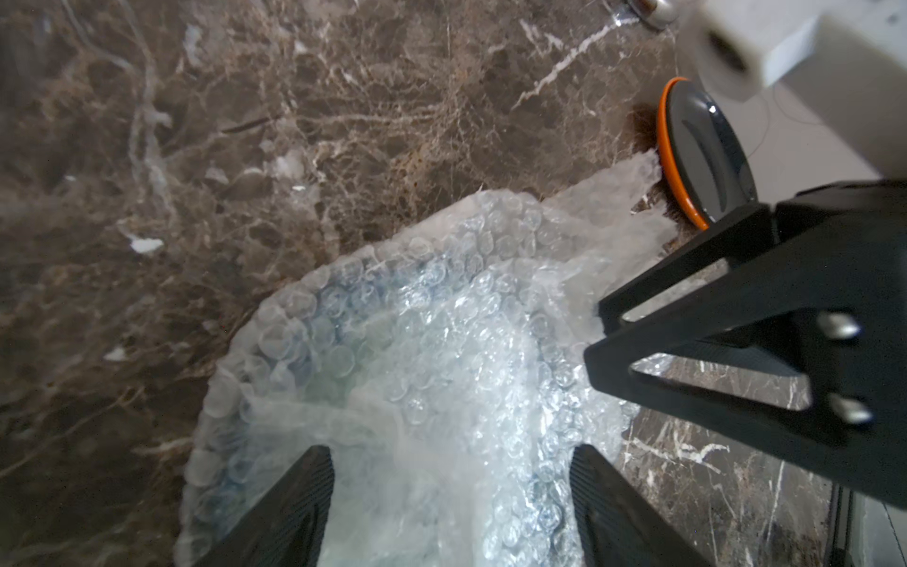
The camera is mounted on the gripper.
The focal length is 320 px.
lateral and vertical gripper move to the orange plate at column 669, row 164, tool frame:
Right: 18 centimeters, up: 5 centimeters
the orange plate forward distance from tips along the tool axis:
21 centimeters
